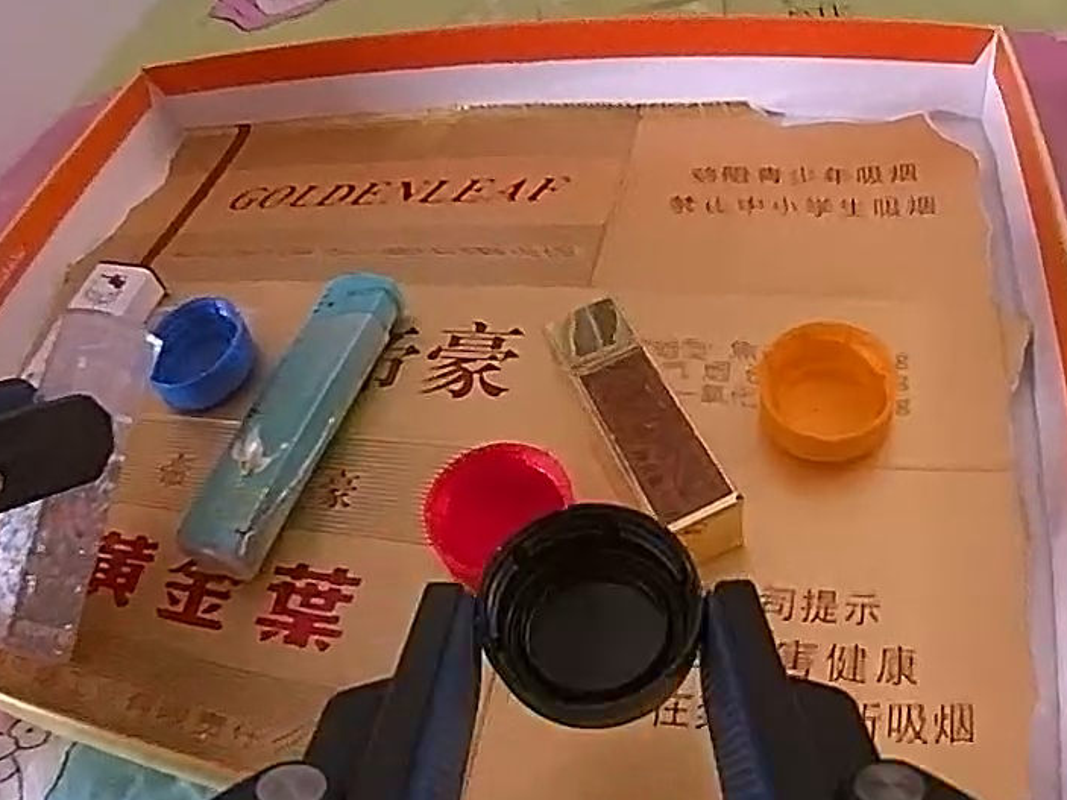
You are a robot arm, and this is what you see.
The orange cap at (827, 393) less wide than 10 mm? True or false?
False
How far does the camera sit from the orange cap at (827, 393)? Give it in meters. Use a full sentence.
The orange cap at (827, 393) has a depth from the camera of 0.197 m.
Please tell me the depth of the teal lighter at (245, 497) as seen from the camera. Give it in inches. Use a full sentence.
From the lens, the teal lighter at (245, 497) is about 7.6 in away.
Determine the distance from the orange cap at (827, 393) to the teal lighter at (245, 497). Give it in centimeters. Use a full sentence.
The straight-line distance between the orange cap at (827, 393) and the teal lighter at (245, 497) is 12.9 cm.
